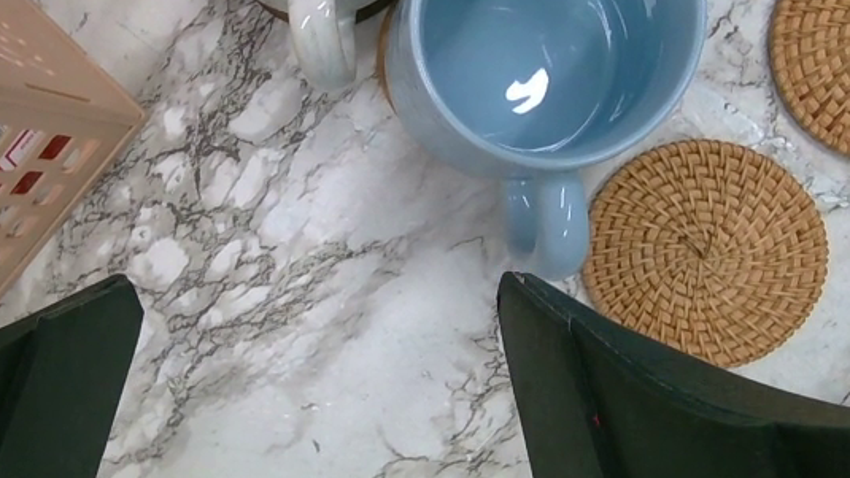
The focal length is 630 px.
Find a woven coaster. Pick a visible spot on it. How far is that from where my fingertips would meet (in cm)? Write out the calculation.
Where the fingertips would meet: at (317, 287), depth: about 14.9 cm
Woven coaster: at (710, 248), depth: about 26.3 cm
Forward = object depth - fingertip depth = 26.3 - 14.9 = 11.4 cm
Right of the fingertips: about 16.2 cm
Down from the fingertips: about -0.2 cm
Distance = sqrt(forward^2 + right^2 + down^2) = sqrt(11.4^2 + 16.2^2 + (-0.2)^2) = 19.8 cm
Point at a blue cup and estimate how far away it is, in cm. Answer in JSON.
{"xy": [544, 43], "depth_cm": 26.7}
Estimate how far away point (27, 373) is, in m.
0.10
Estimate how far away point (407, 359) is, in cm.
29.2
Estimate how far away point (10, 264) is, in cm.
31.2
